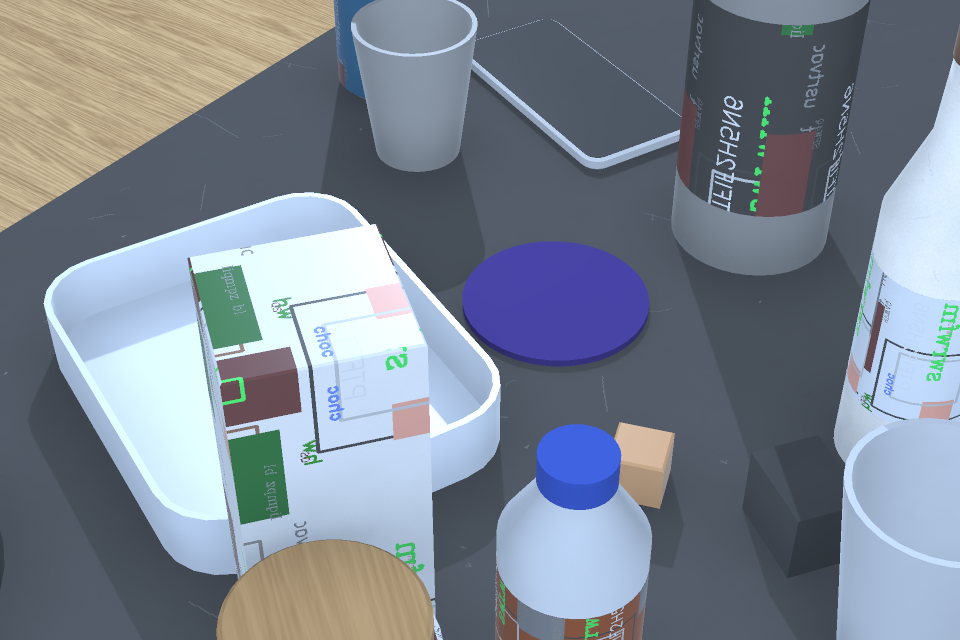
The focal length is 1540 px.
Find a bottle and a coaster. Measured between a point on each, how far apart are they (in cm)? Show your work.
Bottle: at (573, 546), depth ≈ 54.7 cm
Coaster: at (555, 303), depth ≈ 81.8 cm
Difference across the image ≈ 9.0 cm
Depth difference = 81.8 - 54.7 = 27.1 cm
Total distance = √(difference across the image² + depth difference²) = √(9.0² + 27.1²) = 28.6 cm
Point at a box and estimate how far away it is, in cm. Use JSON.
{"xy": [318, 396], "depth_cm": 51.7}
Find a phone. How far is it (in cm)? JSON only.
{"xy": [574, 94], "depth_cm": 96.8}
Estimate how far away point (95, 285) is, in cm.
80.3
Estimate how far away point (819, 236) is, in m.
0.845
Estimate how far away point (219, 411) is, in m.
0.537
